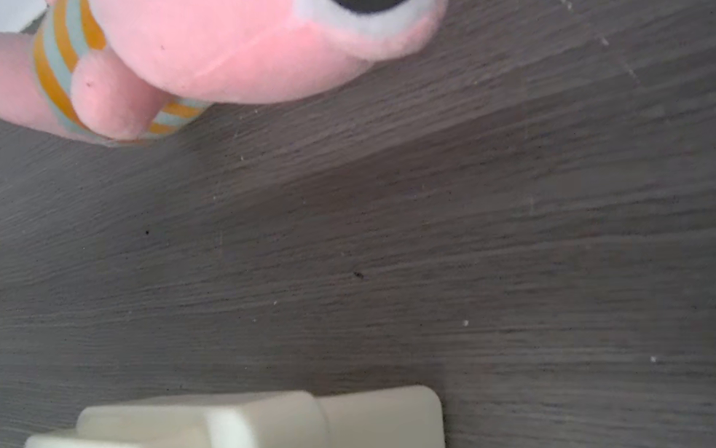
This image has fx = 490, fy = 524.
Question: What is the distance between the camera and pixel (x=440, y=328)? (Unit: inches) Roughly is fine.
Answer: Close to 6 inches.

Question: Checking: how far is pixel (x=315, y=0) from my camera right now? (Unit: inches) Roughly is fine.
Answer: Estimated at 5 inches.

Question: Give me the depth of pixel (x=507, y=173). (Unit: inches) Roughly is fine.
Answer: Looks like 6 inches.

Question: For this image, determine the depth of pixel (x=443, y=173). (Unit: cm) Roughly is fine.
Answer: The depth is 17 centimeters.

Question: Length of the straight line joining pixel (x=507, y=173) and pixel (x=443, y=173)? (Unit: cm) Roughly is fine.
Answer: Estimated: 2 centimeters.

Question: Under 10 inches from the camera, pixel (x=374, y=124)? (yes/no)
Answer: Yes

